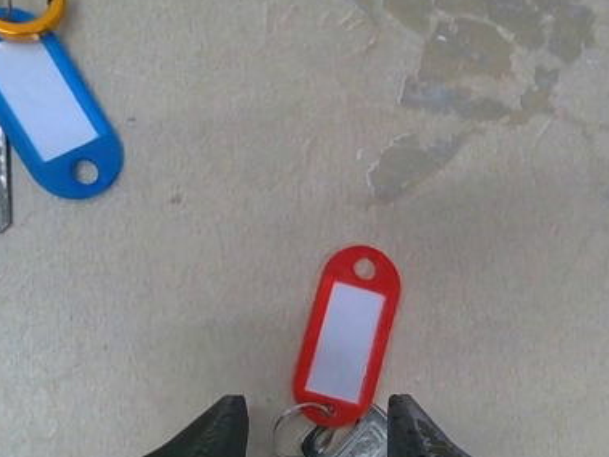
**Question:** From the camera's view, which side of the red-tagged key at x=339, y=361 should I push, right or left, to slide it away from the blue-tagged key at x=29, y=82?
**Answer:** Left

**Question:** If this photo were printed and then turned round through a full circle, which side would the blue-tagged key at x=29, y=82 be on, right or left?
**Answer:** Left

